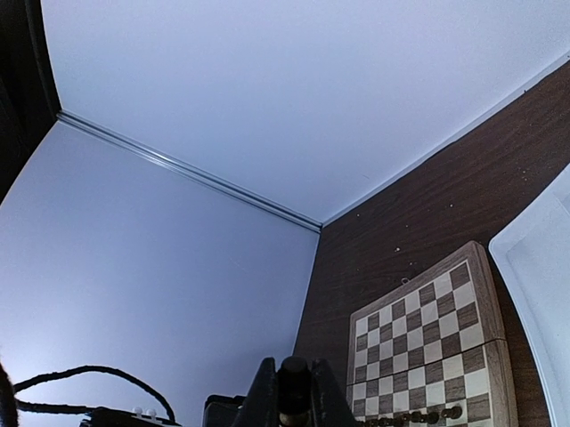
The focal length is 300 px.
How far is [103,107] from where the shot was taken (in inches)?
28.97

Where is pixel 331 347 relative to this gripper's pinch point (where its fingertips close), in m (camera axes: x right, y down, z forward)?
(0.090, 0.240, 0.511)

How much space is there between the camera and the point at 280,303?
84.0 centimetres

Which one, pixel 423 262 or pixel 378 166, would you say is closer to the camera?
pixel 423 262

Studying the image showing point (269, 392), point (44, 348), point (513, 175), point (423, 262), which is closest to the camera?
point (269, 392)

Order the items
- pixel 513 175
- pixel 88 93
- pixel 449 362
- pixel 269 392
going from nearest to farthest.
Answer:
pixel 269 392
pixel 449 362
pixel 513 175
pixel 88 93

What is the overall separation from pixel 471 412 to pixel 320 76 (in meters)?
0.564

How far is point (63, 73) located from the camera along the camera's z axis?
2.085 feet

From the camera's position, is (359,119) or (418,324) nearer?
(418,324)

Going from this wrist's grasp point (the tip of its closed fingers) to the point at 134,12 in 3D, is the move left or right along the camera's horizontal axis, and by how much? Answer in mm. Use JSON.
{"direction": "left", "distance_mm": 310}

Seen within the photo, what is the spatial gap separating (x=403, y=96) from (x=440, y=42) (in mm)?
131

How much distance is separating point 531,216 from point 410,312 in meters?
0.225

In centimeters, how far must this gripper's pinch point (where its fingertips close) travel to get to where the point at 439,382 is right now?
32.5

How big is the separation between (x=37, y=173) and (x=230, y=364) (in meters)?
0.776

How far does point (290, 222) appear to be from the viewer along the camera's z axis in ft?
3.182

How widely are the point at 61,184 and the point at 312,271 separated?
803 millimetres

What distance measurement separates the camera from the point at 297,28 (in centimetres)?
44.2

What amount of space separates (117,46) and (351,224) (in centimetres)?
71.9

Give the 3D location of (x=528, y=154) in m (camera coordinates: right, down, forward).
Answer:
(0.341, -0.081, 0.333)

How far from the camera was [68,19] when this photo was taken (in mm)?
470

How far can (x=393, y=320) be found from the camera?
0.440 meters

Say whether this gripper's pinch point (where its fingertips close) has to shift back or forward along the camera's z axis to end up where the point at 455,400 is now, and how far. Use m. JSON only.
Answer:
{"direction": "forward", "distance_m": 0.176}

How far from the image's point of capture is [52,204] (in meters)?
0.665

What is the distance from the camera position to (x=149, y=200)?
802 millimetres

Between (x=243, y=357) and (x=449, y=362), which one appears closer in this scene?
(x=449, y=362)

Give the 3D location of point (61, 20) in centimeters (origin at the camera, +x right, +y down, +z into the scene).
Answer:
(-54.0, -45.2, 47.1)

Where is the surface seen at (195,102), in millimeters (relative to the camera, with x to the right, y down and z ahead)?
(-218, -251, 651)
